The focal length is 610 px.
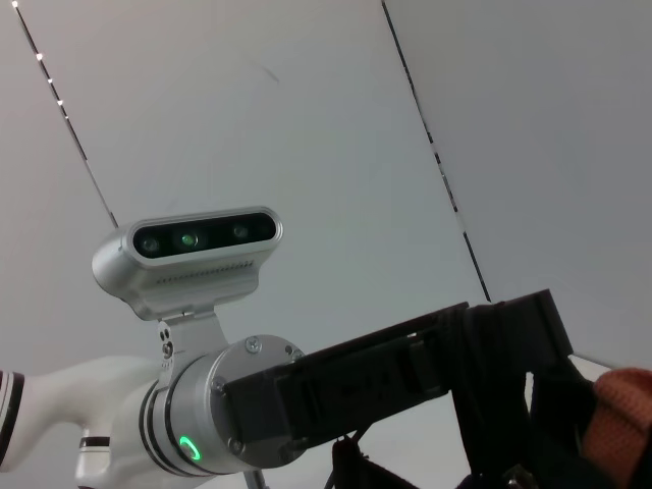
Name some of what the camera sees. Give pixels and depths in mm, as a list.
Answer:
- orange handle (616, 418): 144 mm

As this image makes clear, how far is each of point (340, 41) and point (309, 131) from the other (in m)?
0.116

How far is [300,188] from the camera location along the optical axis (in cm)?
75.8

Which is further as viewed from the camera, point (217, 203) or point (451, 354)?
point (217, 203)

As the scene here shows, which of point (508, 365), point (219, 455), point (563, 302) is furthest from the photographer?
point (563, 302)

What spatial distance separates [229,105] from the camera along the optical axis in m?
0.731

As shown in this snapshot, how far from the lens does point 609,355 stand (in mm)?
630

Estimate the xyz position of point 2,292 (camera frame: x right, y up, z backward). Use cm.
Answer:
(-36.3, -5.1, -68.4)

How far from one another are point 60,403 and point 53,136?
1.373 feet

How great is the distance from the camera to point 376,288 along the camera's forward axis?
2.598 feet

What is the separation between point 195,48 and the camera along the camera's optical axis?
2.354 feet

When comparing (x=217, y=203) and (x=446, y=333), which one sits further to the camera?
(x=217, y=203)

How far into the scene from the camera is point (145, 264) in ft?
0.809

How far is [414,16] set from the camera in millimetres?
715

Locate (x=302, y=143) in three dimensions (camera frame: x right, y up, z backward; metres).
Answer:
(-0.038, 0.126, -0.754)

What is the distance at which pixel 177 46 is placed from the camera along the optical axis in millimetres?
713

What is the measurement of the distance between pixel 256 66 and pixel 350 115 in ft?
0.420

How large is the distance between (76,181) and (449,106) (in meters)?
0.432
